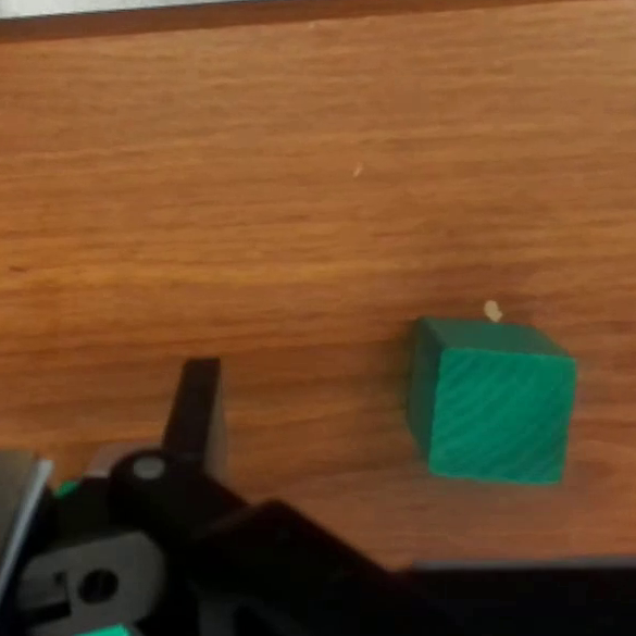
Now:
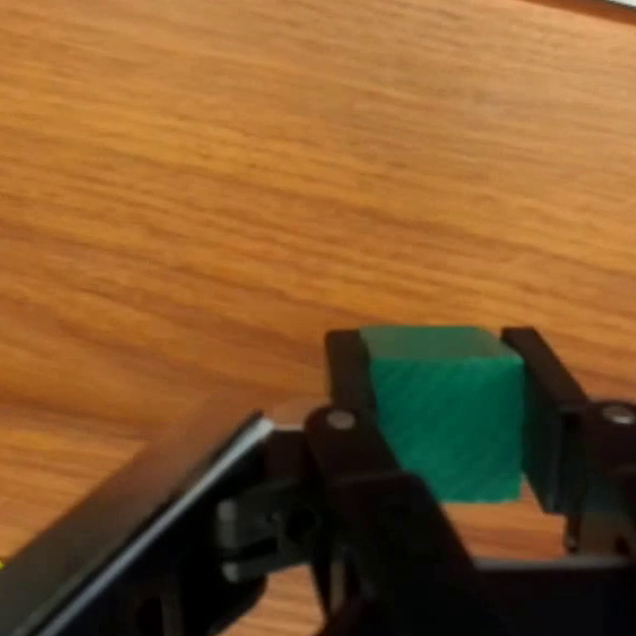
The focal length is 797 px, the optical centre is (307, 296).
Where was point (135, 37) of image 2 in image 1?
out of view
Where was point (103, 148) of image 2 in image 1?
out of view
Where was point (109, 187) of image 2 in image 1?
out of view
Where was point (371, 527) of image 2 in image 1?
on the gripper
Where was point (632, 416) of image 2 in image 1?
on the gripper
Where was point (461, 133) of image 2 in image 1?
out of view
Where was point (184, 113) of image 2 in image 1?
out of view
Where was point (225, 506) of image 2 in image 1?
on the gripper
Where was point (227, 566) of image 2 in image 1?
on the gripper
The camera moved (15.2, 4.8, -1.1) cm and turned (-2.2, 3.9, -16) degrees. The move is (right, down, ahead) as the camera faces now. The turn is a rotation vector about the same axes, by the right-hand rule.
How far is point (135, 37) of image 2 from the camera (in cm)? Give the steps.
Match in image 1: out of view, so can't triangulate
Depth ≈ 21.0 cm
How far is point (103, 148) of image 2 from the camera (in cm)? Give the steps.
Match in image 1: out of view, so can't triangulate
Depth ≈ 21.5 cm
